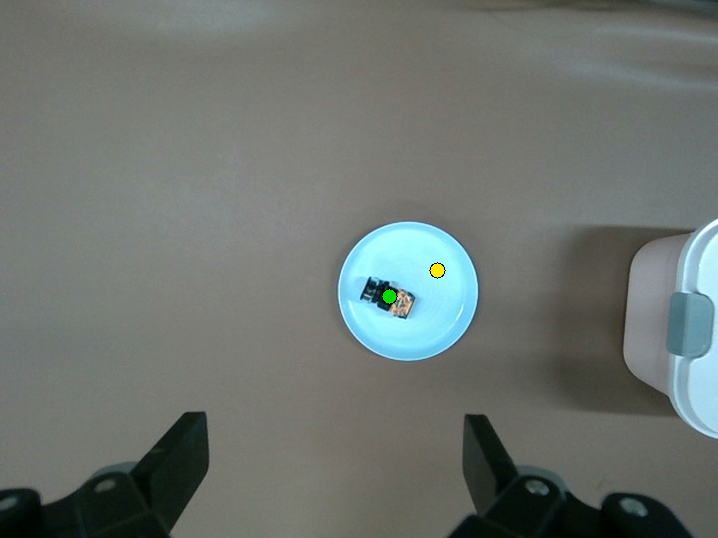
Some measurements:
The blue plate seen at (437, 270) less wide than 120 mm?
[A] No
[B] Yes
A
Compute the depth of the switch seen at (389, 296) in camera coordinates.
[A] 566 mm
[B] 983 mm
A
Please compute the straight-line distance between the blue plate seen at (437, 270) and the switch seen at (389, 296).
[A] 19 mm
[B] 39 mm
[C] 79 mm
C
